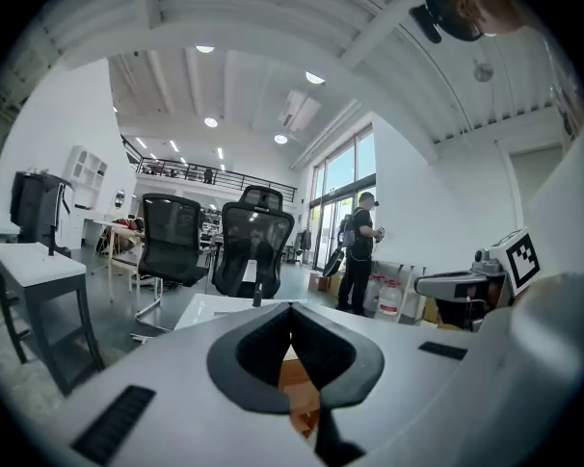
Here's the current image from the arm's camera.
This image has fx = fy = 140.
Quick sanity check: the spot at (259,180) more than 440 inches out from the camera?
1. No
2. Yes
1
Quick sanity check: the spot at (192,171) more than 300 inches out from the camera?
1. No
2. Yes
1
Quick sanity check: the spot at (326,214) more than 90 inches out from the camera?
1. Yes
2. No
1
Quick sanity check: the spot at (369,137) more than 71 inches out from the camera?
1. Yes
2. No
1
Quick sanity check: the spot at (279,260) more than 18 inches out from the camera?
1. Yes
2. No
1
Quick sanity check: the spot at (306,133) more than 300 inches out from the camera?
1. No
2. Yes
1
